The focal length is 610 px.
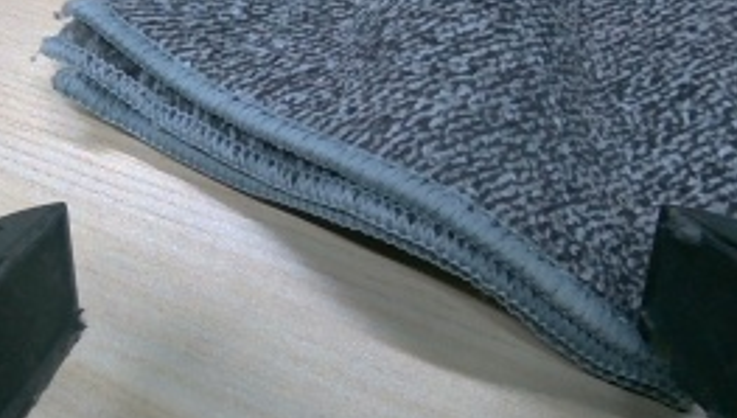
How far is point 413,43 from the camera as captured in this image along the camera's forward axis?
0.378 ft

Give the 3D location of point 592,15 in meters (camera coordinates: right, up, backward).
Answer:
(0.047, 0.041, -0.133)

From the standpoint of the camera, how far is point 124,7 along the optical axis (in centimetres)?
12.8

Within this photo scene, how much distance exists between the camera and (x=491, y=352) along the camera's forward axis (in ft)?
0.369

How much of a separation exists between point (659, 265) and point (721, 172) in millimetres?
28

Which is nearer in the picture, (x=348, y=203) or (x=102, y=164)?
(x=348, y=203)

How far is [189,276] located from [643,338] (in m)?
0.078

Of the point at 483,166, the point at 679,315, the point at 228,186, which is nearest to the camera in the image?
the point at 679,315

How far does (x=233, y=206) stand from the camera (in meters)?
0.124

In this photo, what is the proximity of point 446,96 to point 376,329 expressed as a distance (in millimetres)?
44

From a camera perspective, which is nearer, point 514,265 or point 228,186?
point 514,265

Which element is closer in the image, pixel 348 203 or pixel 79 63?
pixel 348 203

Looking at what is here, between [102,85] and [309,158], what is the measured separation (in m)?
0.055

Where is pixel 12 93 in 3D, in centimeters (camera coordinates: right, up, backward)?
(-8.5, 2.8, -13.7)

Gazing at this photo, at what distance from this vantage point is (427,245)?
0.103 m

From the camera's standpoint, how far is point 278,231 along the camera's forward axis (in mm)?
122

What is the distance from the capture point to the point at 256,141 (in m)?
0.117

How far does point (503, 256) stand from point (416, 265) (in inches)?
0.94

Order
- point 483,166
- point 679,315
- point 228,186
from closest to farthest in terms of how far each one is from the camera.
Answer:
point 679,315, point 483,166, point 228,186

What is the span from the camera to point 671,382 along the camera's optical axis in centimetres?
10.6

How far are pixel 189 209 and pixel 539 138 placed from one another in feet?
0.227

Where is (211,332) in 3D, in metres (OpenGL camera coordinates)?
(-0.029, -0.023, -0.111)

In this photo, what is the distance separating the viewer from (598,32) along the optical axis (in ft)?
0.427
